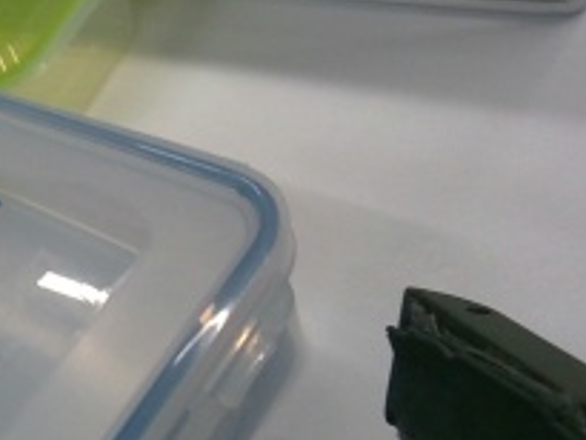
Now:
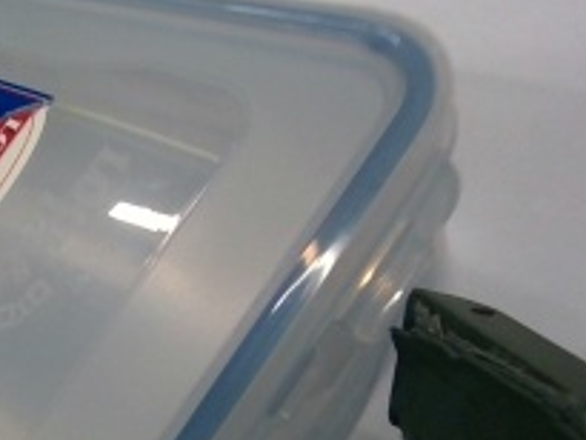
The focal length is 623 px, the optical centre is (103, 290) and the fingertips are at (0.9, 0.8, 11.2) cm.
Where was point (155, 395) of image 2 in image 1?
out of view
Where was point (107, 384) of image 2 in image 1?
[37, 433]
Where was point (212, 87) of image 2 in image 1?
[127, 206]
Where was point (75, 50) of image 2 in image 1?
[20, 163]
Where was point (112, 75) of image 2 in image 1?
[50, 188]
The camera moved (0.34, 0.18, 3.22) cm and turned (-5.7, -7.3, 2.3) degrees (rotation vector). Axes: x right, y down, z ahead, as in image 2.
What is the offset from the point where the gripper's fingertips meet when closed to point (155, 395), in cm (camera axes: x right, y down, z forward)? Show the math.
In image 1: out of view, so can't triangulate
Estimated depth ~ 9.6 cm
Right of the camera = (x - centre x) * depth / focal length = (155 - 103) * 9.6 / 623 = 0.8 cm
Down from the camera = (y - centre y) * depth / focal length = (395 - 290) * 9.6 / 623 = 1.6 cm
From the fingertips = (right, down, depth) - fingertips = (0.8, 1.6, 9.6) - (0.9, 0.8, 11.2) = (-0.1, 0.8, -1.6) cm
Between the fingers? yes
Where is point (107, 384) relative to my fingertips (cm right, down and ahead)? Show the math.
In image 1: (37, 433)
Lens distortion: small
With the camera's turn undone = (37, 433) rotated by (5.7, 7.3, -2.3) degrees = (122, 369)
Shift in x = 122 - 107 = 15 px
Pixels from centre = 122 - 103 = 19 px
Depth = (focal length * move right - pixels from centre * move ahead) / shift = (623 * 0.34 - 19 * 3.22) / 15 = (211.82 - 61.18) / 15 = 150.64 / 15 = 10.0 cm
Right of the camera = (x - centre x) * depth / focal length = (107 - 103) * 10.0 / 623 = 0.1 cm
Down from the camera = (y - centre y) * depth / focal length = (384 - 290) * 10.0 / 623 = 1.5 cm
From the fingertips = (right, down, depth) - fingertips = (0.1, 1.5, 10.0) - (0.9, 0.8, 11.2) = (-0.8, 0.7, -1.2) cm
Between the fingers? yes
